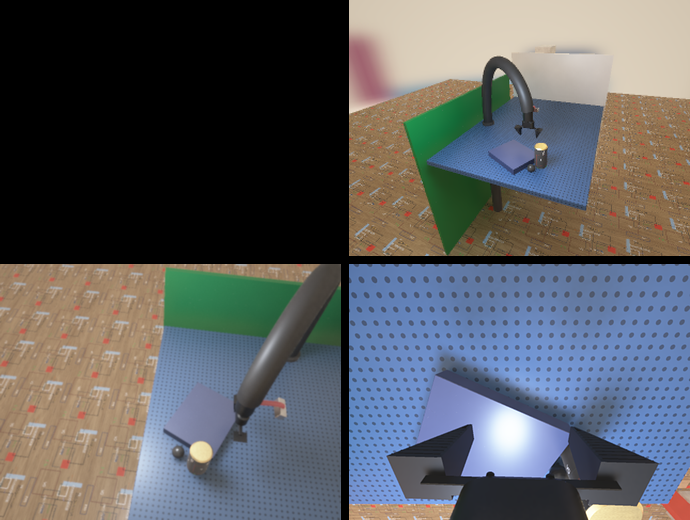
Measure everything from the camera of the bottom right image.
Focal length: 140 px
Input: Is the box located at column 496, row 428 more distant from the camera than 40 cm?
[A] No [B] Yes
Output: A
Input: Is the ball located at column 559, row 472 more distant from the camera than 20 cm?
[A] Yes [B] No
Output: A
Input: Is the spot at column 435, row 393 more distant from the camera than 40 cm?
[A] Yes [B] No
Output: B
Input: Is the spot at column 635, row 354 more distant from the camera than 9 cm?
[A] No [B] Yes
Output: B
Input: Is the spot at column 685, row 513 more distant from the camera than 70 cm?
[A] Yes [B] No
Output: A
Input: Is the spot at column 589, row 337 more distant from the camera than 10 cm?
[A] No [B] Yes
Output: B
